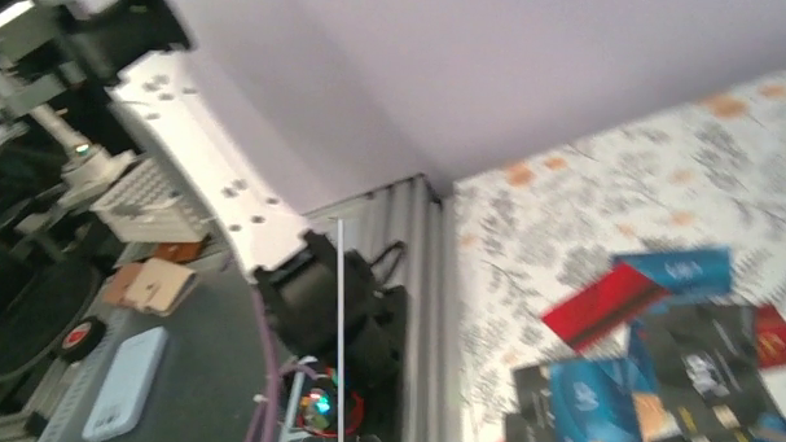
The estimated length of the red card at (623, 293) is 8.4cm.
Between the red card at (623, 293) and the blue VIP card at (600, 440), the object deeper in the scene is the red card.
Measured point to point, the red card at (623, 293) and the black card at (699, 336) are 7.0cm apart.
The scene depth at the black card at (699, 336) is 38.2cm.
